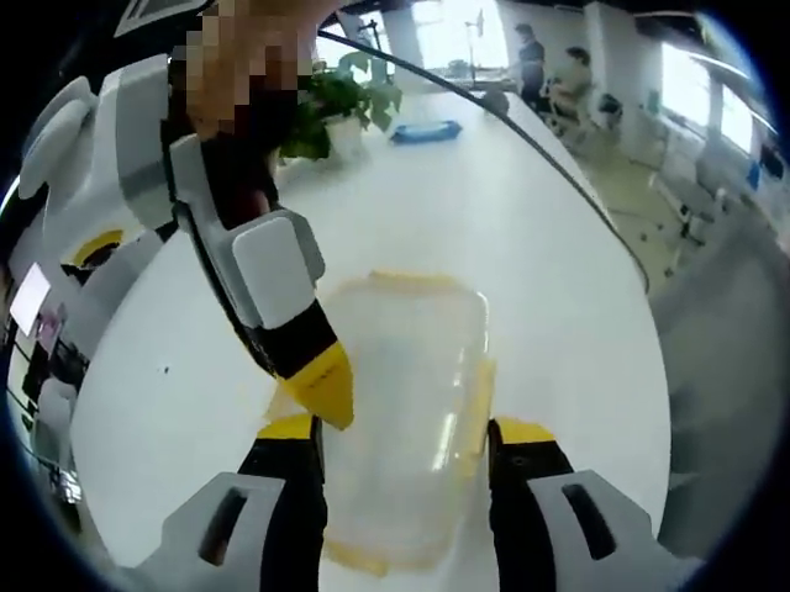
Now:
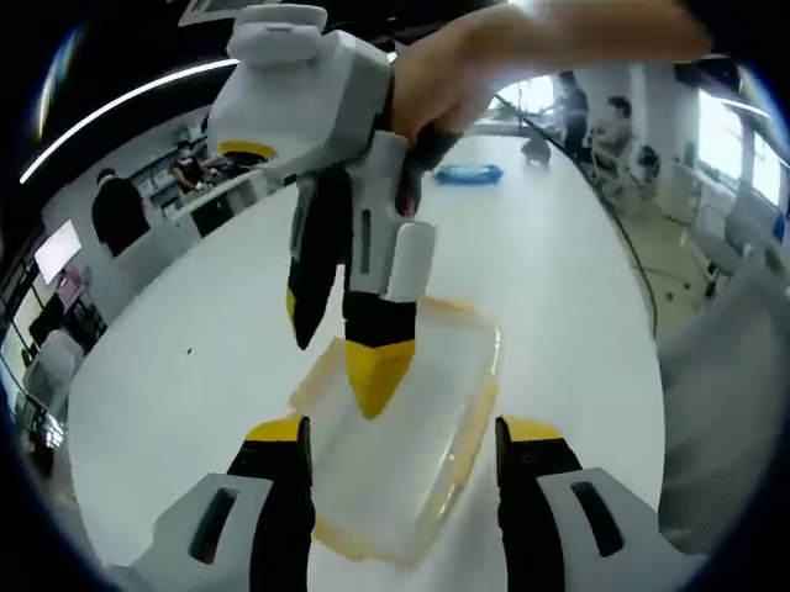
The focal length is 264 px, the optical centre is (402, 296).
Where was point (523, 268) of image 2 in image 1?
[499, 226]
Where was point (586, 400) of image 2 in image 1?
[588, 366]
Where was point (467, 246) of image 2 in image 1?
[434, 209]
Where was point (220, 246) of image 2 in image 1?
[178, 251]
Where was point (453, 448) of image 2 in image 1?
[456, 440]
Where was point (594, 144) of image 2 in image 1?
[552, 94]
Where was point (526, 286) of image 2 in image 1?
[505, 247]
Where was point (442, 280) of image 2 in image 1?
[410, 252]
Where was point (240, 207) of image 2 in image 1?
hidden
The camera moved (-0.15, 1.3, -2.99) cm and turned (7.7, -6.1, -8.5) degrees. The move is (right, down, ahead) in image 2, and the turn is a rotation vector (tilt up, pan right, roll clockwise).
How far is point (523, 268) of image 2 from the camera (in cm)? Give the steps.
In image 1: (499, 226)
Lens distortion: too large to triangulate
Estimated depth ≈ 33.8 cm
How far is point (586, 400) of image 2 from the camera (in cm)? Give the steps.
In image 1: (588, 366)
Lens distortion: too large to triangulate
Estimated depth ≈ 18.2 cm
